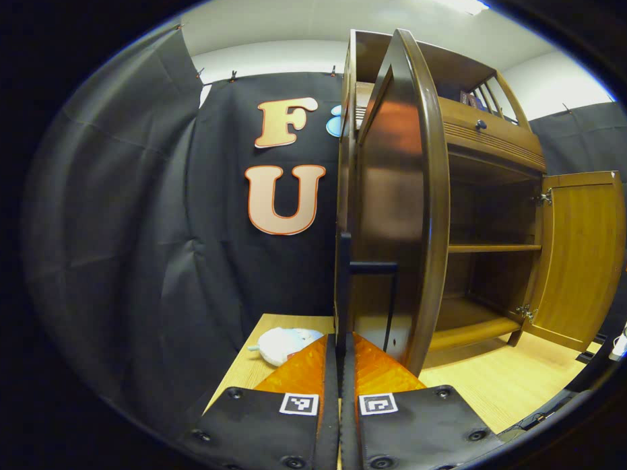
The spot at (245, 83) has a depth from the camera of 33.0 inches.
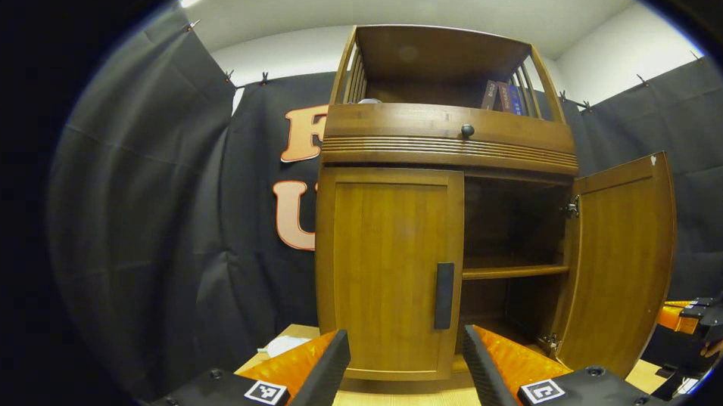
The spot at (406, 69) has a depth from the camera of 30.5 inches.
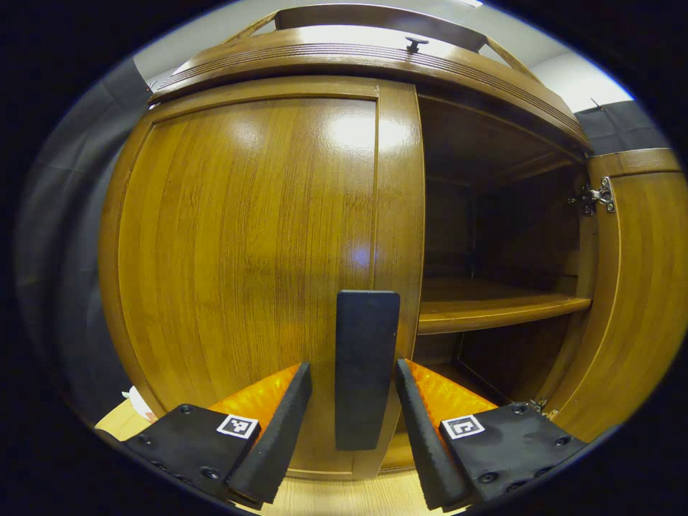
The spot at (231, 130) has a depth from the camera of 5.0 inches.
